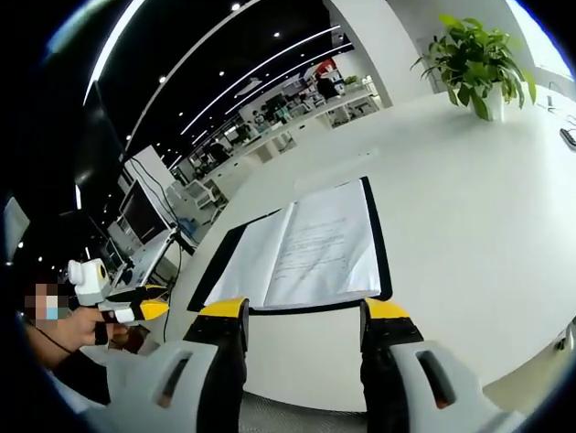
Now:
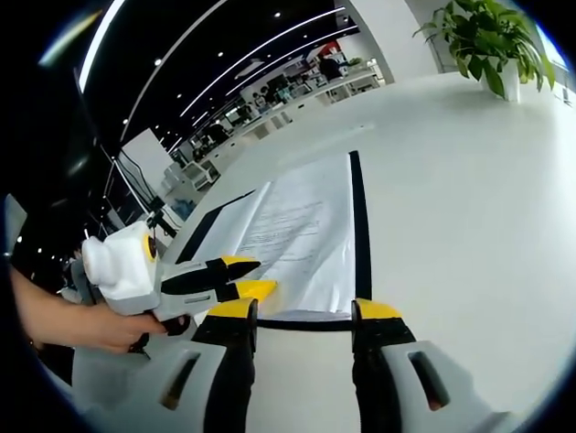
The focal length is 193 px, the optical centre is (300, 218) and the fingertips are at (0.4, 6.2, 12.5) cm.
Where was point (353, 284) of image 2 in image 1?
[378, 280]
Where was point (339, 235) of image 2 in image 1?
[364, 243]
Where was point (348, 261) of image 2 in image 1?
[374, 262]
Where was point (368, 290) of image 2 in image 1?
[389, 286]
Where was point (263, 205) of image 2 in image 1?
[293, 222]
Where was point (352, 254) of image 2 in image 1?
[375, 257]
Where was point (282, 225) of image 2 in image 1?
[314, 236]
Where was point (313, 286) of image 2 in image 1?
[352, 278]
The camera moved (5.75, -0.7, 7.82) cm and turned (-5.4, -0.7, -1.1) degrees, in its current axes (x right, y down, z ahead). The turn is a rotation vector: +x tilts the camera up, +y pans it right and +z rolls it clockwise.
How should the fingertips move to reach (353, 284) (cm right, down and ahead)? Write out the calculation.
Match in image 1: (378, 280)
Lens distortion: too large to triangulate
Depth by eye ≈ 16.1 cm
Right of the camera ≈ 4.7 cm
Down from the camera ≈ 5.9 cm
Offset = (right, down, depth) - fingertips = (4.7, 5.9, 16.1) - (0.4, 6.2, 12.5) = (4.3, -0.3, 3.6) cm
Would the fingertips close on that exact spot? no
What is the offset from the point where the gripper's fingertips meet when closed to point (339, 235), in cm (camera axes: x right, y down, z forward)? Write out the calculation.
Match in image 1: (364, 243)
Lens distortion: too large to triangulate
Depth by eye ≈ 20.6 cm
Right of the camera = (x - centre x) × depth / focal length = (339 - 300) × 20.6 / 193 = 4.2 cm
Down from the camera = (y - centre y) × depth / focal length = (235 - 218) × 20.6 / 193 = 1.8 cm
Offset = (right, down, depth) - fingertips = (4.2, 1.8, 20.6) - (0.4, 6.2, 12.5) = (3.8, -4.4, 8.1) cm
Would the fingertips close on that exact spot? no
